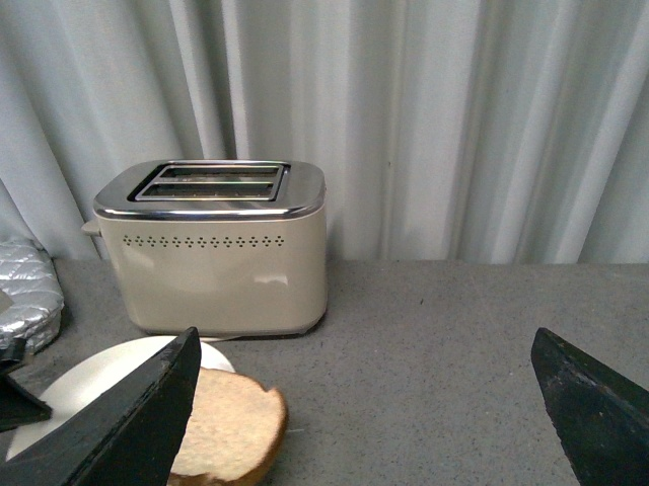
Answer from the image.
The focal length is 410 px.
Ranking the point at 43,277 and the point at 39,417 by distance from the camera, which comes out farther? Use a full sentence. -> Of the point at 43,277 and the point at 39,417, the one sitting further away is the point at 43,277.
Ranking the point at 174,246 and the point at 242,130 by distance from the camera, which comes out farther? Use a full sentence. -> Of the point at 174,246 and the point at 242,130, the one sitting further away is the point at 242,130.
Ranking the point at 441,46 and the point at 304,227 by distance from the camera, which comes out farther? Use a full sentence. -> Of the point at 441,46 and the point at 304,227, the one sitting further away is the point at 441,46.
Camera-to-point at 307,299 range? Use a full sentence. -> The point at 307,299 has a depth from the camera of 473 mm.
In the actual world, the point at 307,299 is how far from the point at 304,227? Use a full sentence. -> The vector from the point at 307,299 to the point at 304,227 has a length of 97 mm.
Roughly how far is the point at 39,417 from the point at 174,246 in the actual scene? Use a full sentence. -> The distance from the point at 39,417 to the point at 174,246 is 196 mm.
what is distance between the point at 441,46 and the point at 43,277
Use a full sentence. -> The 3D distance between the point at 441,46 and the point at 43,277 comes to 615 mm.
